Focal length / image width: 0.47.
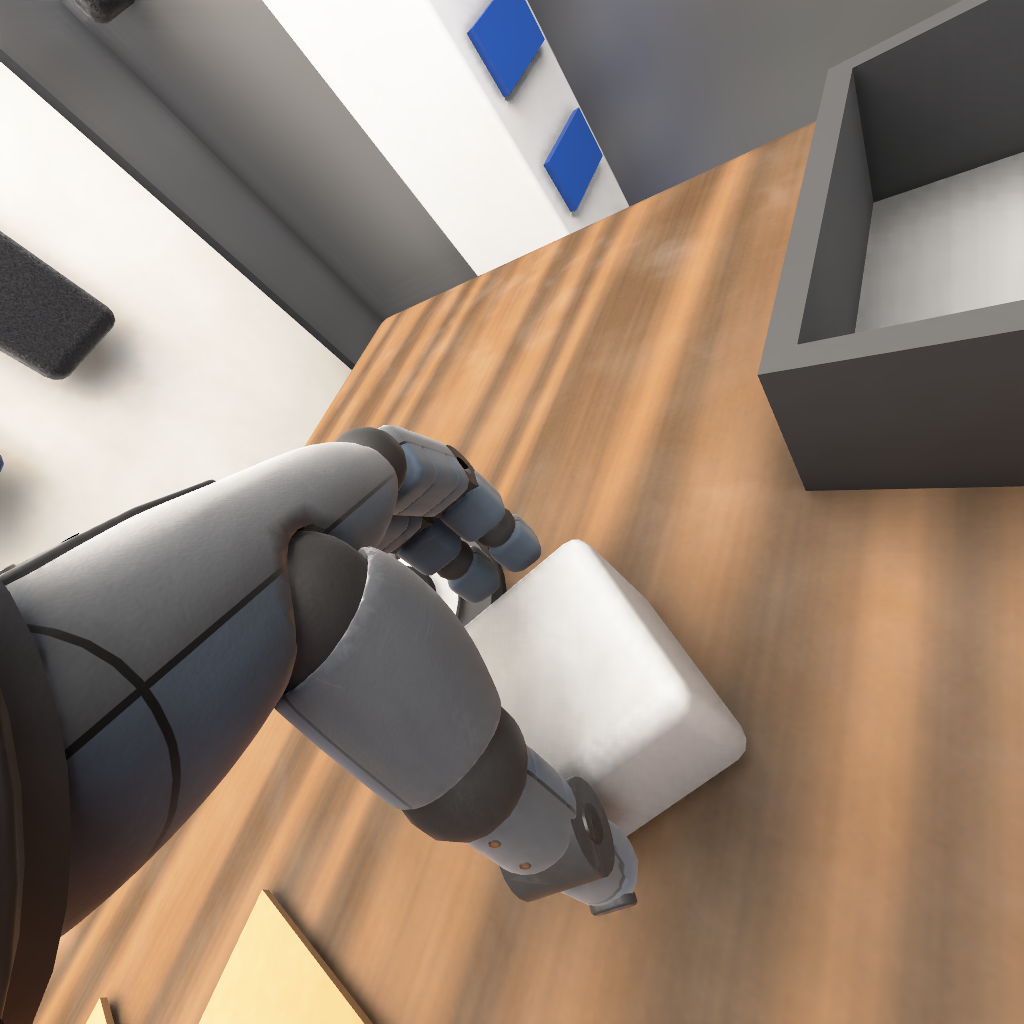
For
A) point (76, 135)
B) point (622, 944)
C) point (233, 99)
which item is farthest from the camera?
point (233, 99)

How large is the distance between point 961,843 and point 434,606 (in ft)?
0.40

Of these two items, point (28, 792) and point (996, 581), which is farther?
point (996, 581)

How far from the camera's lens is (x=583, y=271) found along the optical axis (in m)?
0.33

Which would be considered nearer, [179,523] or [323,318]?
[179,523]

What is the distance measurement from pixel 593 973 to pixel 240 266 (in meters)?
1.75

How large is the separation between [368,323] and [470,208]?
995 millimetres

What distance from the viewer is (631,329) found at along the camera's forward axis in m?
0.27

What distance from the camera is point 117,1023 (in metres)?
0.23

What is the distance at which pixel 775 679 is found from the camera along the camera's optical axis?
0.14 m

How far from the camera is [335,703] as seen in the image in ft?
0.22

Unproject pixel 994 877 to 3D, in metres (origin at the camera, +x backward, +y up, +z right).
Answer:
(-0.100, -0.072, 0.095)

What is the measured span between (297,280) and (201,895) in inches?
69.09

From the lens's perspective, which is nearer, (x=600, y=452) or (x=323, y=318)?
(x=600, y=452)

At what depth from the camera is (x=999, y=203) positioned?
17.3cm

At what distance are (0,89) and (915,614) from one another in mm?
1798

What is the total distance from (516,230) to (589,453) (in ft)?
2.80

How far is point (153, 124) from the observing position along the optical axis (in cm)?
134.7

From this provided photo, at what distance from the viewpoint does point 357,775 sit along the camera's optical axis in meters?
0.08

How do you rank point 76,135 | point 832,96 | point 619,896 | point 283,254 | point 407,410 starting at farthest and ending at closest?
point 283,254
point 76,135
point 407,410
point 832,96
point 619,896

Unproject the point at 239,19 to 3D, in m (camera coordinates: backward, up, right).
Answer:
(-1.100, 1.066, -0.590)

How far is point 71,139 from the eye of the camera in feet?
3.85

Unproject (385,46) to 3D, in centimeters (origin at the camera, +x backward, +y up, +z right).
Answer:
(-74.3, 68.0, -18.5)
